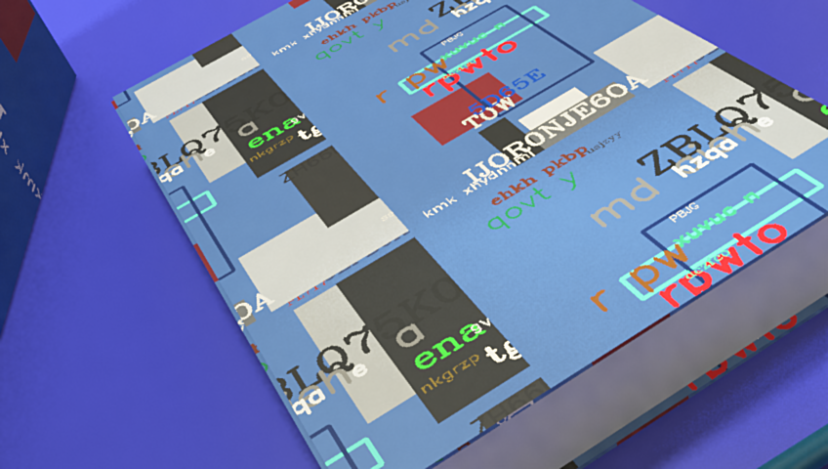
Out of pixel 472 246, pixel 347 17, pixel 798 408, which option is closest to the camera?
pixel 798 408

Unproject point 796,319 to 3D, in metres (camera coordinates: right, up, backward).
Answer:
(0.072, -0.016, -0.203)

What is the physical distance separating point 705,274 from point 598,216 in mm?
27

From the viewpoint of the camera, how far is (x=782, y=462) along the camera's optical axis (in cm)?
17.7

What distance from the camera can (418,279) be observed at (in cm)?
20.9

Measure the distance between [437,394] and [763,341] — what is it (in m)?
0.06

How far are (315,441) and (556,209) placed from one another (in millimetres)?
65

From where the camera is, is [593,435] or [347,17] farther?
[347,17]

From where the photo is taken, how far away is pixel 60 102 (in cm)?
35.4

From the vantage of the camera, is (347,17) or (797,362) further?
(347,17)

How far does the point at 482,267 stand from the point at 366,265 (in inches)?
0.99

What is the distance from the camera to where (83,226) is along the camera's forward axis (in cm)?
30.4

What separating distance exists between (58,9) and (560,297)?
0.30 meters

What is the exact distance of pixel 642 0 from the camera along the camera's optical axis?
11.83 inches

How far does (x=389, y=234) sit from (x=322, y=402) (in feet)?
0.14

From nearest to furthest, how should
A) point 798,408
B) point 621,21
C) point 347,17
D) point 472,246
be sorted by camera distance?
point 798,408, point 472,246, point 621,21, point 347,17

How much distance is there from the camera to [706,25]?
282 mm

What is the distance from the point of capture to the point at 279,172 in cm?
25.1

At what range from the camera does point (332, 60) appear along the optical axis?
0.28 m

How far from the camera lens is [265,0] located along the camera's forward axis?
0.37 meters

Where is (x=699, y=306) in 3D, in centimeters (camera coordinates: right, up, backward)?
(5.0, -1.3, -19.0)

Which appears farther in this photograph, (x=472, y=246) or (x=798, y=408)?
(x=472, y=246)

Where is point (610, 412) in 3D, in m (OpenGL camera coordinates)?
(0.035, -0.032, -0.194)
